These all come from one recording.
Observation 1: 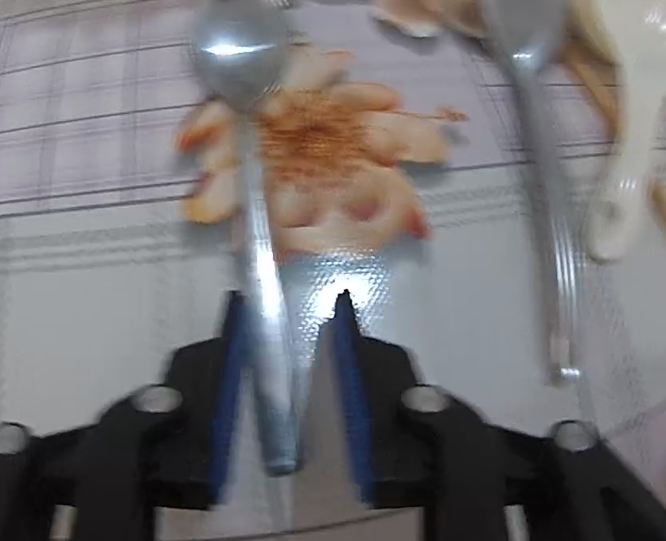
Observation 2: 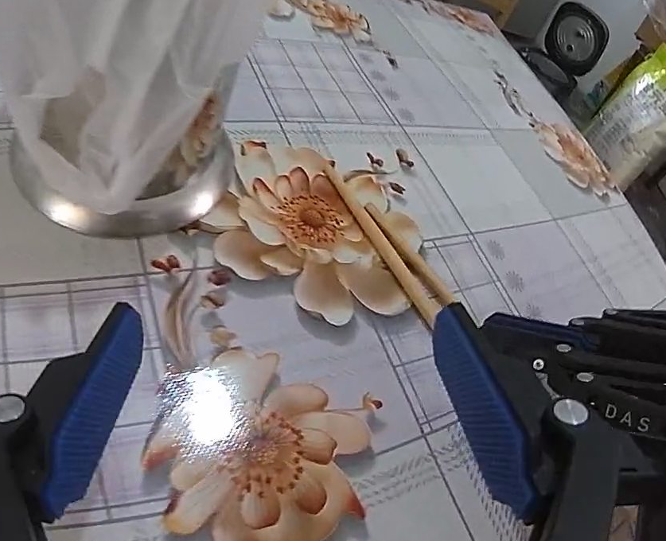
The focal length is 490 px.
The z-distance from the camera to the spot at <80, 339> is 17cm.
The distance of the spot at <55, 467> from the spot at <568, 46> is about 193cm.
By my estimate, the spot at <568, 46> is 154cm from the camera.
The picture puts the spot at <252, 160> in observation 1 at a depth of 15cm.
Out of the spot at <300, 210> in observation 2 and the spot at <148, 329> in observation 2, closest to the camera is the spot at <148, 329> in observation 2.
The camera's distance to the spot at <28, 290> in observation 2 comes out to 17cm.
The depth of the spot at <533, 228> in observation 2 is 32cm.
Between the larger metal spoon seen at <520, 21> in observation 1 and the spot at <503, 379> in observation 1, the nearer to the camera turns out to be the spot at <503, 379> in observation 1.
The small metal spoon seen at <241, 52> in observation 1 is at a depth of 15cm.
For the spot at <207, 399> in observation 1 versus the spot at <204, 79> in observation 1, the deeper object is the spot at <204, 79> in observation 1.
